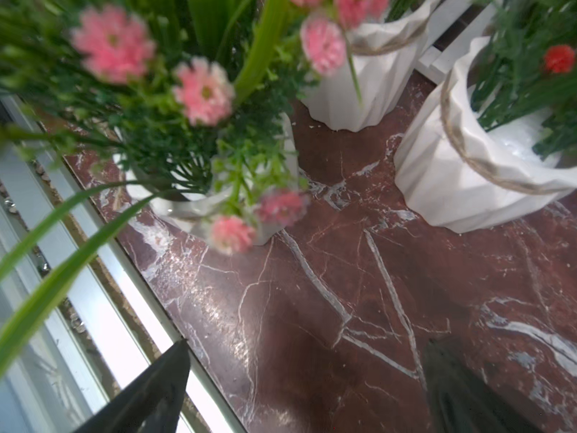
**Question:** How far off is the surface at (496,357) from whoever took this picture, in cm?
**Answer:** 14.9 cm

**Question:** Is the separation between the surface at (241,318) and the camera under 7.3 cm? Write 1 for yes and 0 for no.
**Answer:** 0

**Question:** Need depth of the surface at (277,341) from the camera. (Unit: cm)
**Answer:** 16.5 cm

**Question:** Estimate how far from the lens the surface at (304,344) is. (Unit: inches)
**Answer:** 6.4 in

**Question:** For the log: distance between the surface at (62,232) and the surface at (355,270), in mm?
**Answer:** 225 mm

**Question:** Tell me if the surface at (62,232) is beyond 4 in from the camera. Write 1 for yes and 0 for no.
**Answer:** 1

